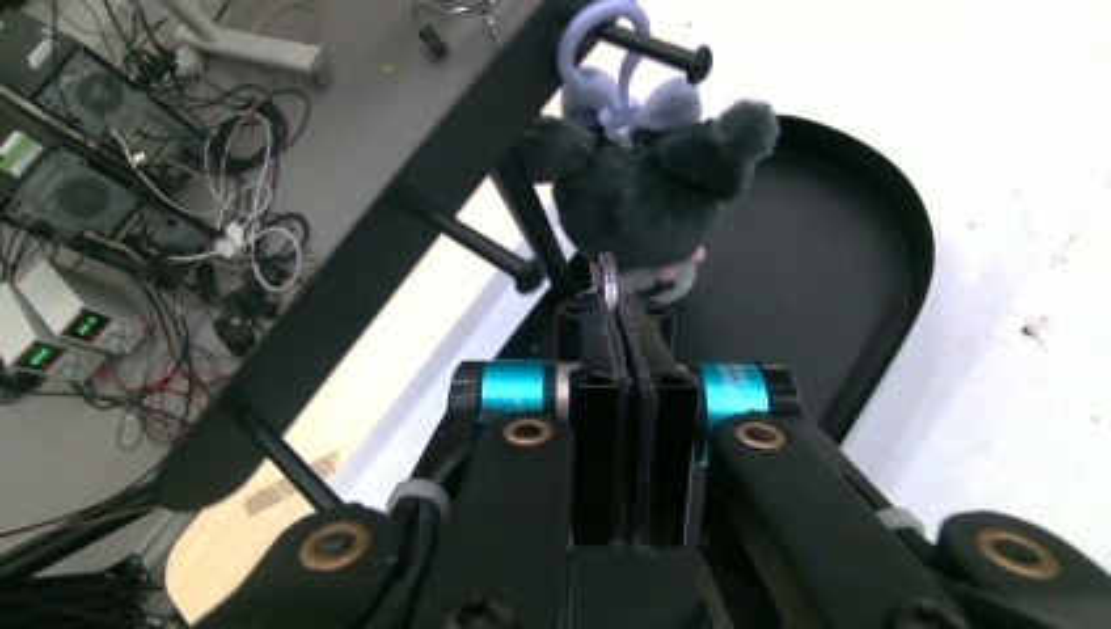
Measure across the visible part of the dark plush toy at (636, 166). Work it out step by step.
Real span ≈ 6.4 cm
Endpoints: (599, 256), (673, 82)
Span in the image = sqrt((673 - 599)^2 + (256 - 82)^2) = 189 px
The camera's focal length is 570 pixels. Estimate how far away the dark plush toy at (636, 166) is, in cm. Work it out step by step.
Depth = focal length * real span / span in the image = 570 * 6.4 / 189 = 19.3 cm
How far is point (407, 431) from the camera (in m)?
0.33
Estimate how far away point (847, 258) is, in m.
0.29
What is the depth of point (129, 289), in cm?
129.9
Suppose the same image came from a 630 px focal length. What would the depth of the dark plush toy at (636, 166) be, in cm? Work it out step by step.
Depth = focal length * real span / span in the image = 630 * 6.4 / 189 = 21.3 cm
